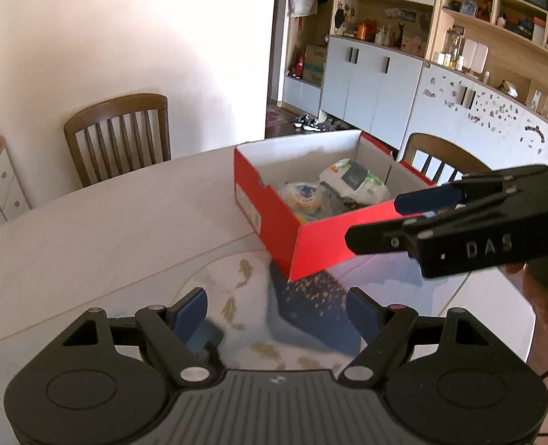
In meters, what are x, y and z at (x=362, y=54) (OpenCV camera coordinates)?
(0.736, -1.420, 1.962)

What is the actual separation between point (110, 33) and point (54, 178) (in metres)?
0.648

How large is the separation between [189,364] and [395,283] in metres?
0.385

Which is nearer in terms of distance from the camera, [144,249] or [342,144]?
[144,249]

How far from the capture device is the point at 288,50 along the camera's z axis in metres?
2.633

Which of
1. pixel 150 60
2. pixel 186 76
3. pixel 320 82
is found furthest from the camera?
pixel 320 82

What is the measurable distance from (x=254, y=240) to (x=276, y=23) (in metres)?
3.005

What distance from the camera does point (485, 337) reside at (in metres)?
0.064

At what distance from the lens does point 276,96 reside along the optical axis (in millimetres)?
3026

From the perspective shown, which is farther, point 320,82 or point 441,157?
point 320,82

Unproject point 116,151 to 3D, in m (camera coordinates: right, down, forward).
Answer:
(-0.672, -0.308, 1.031)

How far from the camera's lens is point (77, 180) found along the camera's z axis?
101.3cm

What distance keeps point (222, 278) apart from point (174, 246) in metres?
0.100

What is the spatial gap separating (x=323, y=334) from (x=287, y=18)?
308.3 centimetres

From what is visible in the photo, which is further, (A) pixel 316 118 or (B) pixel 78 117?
(A) pixel 316 118

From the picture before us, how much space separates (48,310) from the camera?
29.2cm

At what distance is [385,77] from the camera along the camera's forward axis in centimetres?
188.5

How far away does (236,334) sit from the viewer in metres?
0.313

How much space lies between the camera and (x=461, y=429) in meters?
0.034

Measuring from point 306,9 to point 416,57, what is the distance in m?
1.386

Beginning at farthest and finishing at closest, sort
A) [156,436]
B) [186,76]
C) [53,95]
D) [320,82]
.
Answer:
1. [320,82]
2. [186,76]
3. [53,95]
4. [156,436]

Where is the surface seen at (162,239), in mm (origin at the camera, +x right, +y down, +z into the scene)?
(-178, 26, 420)

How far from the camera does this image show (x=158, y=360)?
0.066 metres
